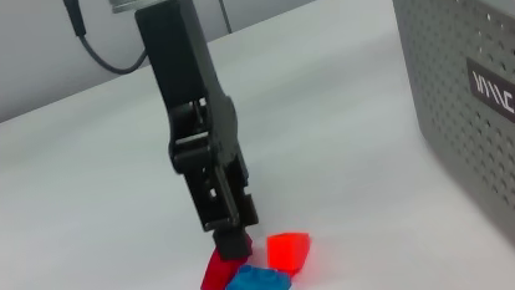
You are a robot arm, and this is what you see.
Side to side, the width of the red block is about 25 mm.
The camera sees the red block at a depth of 450 mm.
